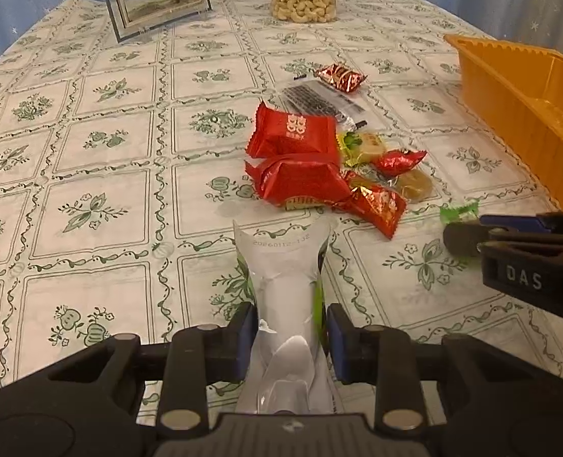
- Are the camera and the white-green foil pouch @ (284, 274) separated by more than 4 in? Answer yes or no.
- Yes
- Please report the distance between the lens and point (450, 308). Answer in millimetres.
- 195 mm
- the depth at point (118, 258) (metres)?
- 0.211 m
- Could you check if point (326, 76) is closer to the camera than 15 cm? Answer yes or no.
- No
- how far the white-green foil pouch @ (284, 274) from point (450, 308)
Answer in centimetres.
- 10.4 cm
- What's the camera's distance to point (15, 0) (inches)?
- 21.9 in
